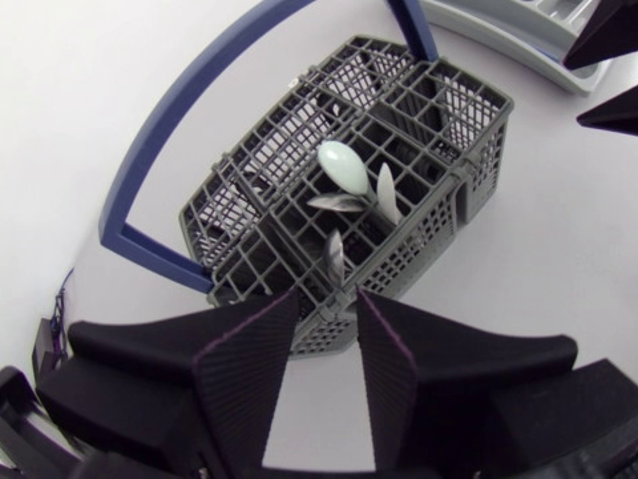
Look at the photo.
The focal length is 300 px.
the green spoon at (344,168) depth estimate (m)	0.145
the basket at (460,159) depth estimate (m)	0.141
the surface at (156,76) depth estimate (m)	0.492
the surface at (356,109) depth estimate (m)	0.177
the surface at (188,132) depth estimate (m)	0.496
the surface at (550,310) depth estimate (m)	0.190
